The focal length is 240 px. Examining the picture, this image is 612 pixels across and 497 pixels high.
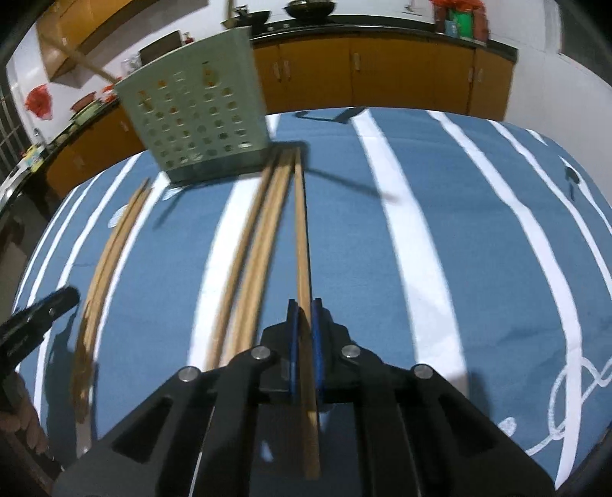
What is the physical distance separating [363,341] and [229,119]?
205 millimetres

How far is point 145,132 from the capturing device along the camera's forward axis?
17.8cm

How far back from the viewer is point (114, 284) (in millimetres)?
167

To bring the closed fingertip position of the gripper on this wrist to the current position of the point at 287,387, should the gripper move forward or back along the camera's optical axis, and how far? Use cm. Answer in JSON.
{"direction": "back", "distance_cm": 6.7}

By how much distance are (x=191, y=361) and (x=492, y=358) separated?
0.608 ft

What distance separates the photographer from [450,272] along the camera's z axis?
0.134 metres

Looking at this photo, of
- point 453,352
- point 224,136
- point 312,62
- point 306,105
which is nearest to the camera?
point 453,352

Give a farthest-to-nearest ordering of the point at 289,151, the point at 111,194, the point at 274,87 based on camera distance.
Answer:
1. the point at 274,87
2. the point at 111,194
3. the point at 289,151

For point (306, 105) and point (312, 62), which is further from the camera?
point (306, 105)

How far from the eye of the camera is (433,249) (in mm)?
147

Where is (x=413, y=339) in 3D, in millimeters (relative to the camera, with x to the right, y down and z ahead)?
(61, 51, 115)

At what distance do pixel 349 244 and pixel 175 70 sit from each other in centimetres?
20.2

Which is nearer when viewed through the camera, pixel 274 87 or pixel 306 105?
pixel 274 87

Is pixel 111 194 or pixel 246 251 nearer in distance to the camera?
pixel 246 251

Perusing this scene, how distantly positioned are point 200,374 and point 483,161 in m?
0.322

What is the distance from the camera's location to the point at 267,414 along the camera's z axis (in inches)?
3.90

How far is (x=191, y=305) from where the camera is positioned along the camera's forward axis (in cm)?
14.7

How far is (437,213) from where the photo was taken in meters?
0.166

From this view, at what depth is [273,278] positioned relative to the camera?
15.2 cm

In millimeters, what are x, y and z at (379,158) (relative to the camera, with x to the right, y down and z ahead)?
(76, -93, 219)

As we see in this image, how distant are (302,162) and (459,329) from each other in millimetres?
203

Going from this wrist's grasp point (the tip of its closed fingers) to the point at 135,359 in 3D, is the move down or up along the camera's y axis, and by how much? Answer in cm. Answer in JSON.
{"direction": "down", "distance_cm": 4.3}

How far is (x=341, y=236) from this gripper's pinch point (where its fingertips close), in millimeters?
63

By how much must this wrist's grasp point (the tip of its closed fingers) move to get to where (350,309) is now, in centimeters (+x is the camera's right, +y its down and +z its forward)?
(2.6, -0.1, 0.3)

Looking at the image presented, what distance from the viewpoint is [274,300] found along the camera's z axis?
0.142 meters

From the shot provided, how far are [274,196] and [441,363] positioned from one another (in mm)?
172

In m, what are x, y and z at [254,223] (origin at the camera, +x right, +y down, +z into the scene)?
(-0.039, -0.021, 0.182)
